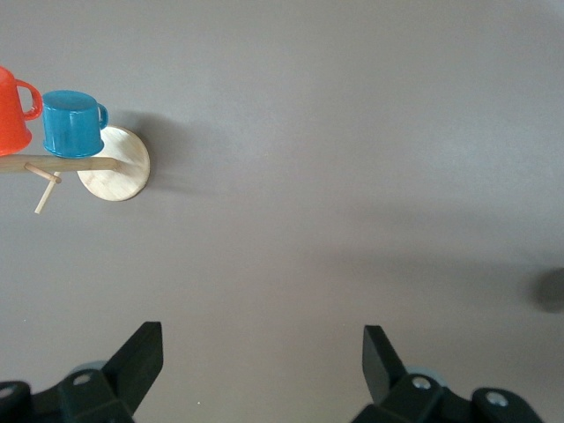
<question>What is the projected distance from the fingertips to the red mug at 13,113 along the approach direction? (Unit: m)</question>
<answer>0.18</answer>
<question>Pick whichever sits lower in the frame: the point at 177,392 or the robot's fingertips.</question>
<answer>the point at 177,392</answer>
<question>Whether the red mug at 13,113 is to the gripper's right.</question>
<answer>nope</answer>
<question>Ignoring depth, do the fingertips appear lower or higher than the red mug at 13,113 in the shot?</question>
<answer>lower</answer>
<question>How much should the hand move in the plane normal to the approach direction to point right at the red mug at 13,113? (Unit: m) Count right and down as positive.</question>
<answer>-0.26, -0.15</answer>
